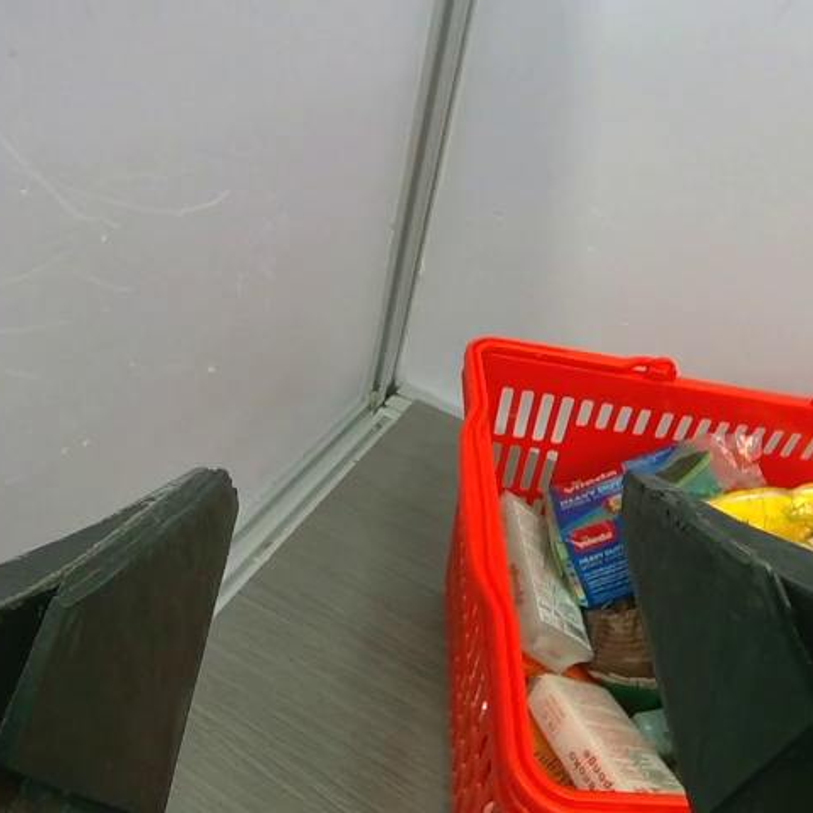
<question>Robot, how far are your fingertips from the red basket located at (481,561)? Report lengths in metres. Leave out the unit.</question>
<answer>0.17</answer>
